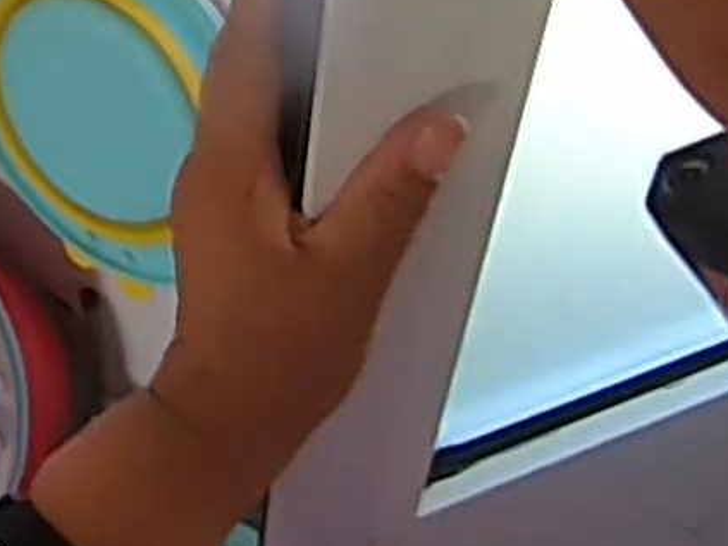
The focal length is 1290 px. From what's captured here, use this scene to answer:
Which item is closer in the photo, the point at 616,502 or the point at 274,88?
the point at 274,88

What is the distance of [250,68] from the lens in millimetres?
361

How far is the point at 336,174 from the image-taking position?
1.170ft

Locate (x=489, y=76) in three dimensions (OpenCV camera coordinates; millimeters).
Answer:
(35, -54, 360)

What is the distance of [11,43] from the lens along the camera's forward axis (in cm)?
102.8

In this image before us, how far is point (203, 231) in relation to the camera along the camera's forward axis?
0.377 metres

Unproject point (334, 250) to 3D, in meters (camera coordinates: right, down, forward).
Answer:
(-0.008, -0.006, 0.357)

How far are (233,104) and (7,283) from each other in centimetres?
95.5

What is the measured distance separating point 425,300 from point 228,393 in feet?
0.308

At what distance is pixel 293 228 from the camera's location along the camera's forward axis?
358 millimetres

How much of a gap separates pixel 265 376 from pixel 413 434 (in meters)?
0.140

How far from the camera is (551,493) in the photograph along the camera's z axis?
1.188m

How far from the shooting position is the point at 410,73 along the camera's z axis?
355mm

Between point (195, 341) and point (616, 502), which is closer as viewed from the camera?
point (195, 341)

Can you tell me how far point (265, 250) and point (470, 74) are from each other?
0.075m

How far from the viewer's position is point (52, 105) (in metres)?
1.031

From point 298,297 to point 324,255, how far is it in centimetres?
1.4

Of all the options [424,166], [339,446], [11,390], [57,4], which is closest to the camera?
[424,166]

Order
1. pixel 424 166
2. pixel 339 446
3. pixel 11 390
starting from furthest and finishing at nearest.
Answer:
pixel 11 390 > pixel 339 446 > pixel 424 166

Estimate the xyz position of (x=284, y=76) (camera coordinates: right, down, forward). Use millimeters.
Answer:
(-22, -54, 356)

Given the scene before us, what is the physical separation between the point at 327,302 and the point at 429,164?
4.8 cm

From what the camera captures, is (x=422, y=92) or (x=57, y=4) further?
(x=57, y=4)

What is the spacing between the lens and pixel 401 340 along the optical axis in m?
0.452
